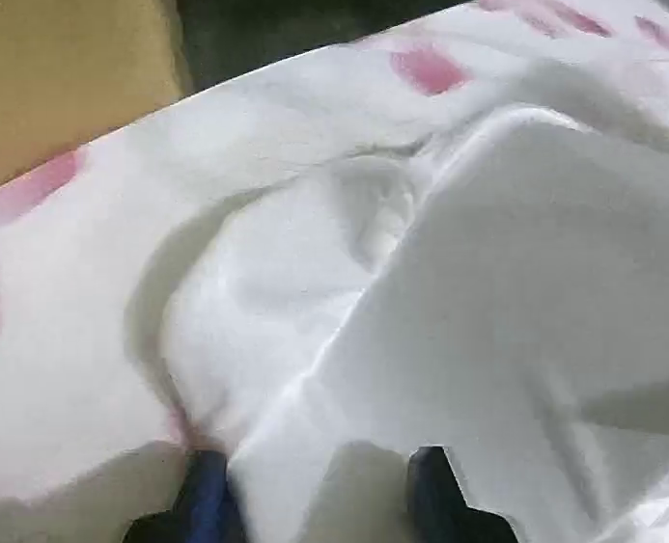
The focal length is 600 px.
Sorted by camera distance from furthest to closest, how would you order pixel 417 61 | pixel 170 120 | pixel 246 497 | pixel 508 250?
pixel 417 61 > pixel 170 120 > pixel 508 250 > pixel 246 497

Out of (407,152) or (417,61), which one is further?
(417,61)

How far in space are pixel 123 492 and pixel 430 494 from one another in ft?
0.20

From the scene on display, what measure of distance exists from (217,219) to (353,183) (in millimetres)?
40

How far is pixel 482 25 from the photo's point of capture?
28.0cm

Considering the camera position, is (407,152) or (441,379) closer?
(441,379)

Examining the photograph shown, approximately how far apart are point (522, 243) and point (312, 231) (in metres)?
0.06

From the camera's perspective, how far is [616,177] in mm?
160

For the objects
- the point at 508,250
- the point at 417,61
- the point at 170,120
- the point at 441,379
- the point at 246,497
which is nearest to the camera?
the point at 246,497

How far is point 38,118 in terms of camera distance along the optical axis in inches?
5.79

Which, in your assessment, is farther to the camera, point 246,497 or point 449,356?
point 449,356

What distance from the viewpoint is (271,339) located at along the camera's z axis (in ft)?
0.44

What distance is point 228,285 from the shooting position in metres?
0.14

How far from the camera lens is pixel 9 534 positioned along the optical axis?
9.8 centimetres

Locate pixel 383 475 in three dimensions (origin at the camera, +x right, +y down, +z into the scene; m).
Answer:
(0.011, 0.043, 0.120)

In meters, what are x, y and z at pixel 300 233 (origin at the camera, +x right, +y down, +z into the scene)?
(-0.009, -0.010, 0.155)

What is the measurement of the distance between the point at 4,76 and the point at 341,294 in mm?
103

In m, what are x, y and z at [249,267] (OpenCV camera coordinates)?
(-0.021, -0.001, 0.145)

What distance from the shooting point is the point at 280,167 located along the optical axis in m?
0.18

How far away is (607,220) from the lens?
0.15 meters

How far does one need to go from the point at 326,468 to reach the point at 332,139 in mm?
113

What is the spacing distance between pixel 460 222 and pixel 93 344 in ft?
0.34

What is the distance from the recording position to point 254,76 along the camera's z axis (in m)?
0.21
